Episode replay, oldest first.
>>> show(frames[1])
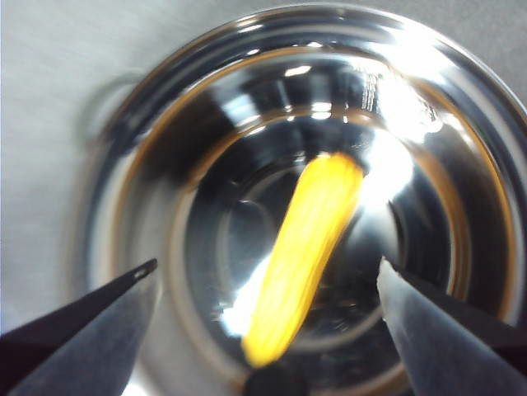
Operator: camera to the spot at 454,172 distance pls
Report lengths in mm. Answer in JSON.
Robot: {"value_mm": 215}
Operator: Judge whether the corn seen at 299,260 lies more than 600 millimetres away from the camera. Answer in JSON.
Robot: {"value": false}
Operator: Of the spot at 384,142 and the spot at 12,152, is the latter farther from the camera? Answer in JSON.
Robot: {"value": true}
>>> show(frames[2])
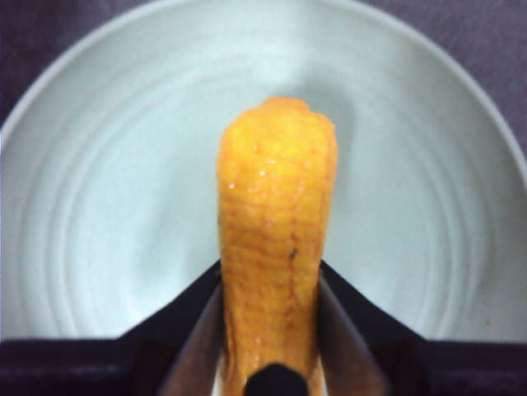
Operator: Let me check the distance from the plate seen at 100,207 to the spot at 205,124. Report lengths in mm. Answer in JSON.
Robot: {"value_mm": 53}
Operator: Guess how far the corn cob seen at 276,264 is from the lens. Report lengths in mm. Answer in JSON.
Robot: {"value_mm": 101}
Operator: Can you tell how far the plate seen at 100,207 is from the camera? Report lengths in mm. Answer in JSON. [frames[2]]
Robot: {"value_mm": 148}
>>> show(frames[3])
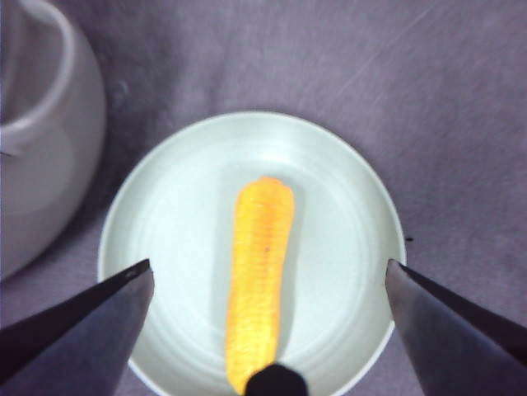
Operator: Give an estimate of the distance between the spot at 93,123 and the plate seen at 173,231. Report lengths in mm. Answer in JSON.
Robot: {"value_mm": 89}
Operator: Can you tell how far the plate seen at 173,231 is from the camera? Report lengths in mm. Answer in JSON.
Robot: {"value_mm": 268}
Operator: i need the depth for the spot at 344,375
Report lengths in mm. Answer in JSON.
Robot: {"value_mm": 230}
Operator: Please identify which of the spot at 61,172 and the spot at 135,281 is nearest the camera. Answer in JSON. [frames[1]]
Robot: {"value": "spot at 135,281"}
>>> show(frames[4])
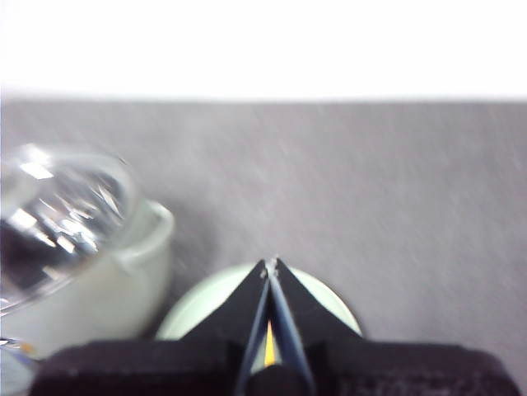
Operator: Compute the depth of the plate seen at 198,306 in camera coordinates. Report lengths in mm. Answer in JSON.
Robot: {"value_mm": 405}
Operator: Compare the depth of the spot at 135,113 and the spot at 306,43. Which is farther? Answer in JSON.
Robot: {"value": "spot at 135,113"}
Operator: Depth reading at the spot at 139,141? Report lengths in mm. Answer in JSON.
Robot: {"value_mm": 740}
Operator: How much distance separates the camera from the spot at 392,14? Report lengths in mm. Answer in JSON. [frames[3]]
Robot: {"value_mm": 309}
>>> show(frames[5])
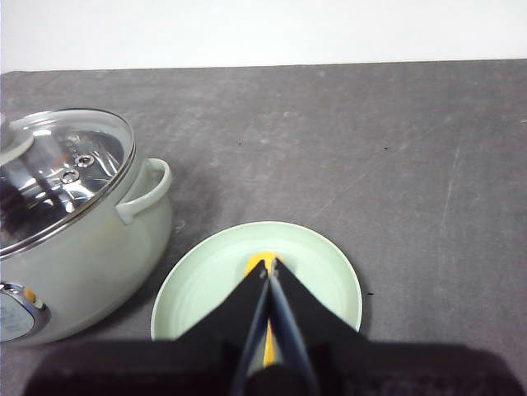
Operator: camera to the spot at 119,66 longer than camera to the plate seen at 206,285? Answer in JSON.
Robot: {"value": true}
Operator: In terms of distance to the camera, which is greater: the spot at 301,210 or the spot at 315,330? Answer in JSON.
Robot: {"value": "spot at 301,210"}
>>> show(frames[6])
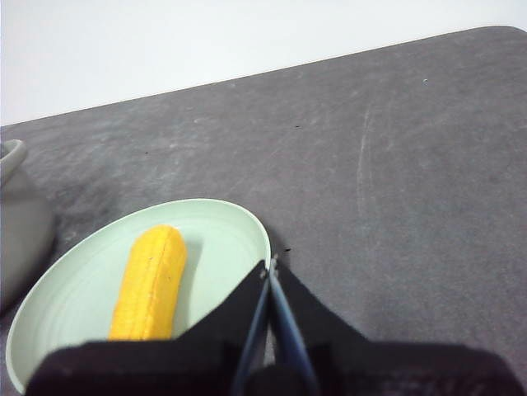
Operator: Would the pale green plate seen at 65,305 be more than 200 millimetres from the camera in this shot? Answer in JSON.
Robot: {"value": true}
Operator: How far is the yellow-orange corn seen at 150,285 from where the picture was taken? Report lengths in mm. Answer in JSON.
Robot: {"value_mm": 257}
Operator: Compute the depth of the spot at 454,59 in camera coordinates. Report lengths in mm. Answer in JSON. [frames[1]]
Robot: {"value_mm": 181}
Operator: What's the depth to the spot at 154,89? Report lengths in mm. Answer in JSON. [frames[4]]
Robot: {"value_mm": 877}
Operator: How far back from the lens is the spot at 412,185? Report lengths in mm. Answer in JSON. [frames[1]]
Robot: {"value_mm": 247}
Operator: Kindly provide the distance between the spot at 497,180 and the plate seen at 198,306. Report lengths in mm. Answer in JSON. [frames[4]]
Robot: {"value_mm": 439}
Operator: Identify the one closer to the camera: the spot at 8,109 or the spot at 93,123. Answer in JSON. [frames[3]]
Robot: {"value": "spot at 8,109"}
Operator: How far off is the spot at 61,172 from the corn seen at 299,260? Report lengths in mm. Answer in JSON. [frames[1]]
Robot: {"value_mm": 266}
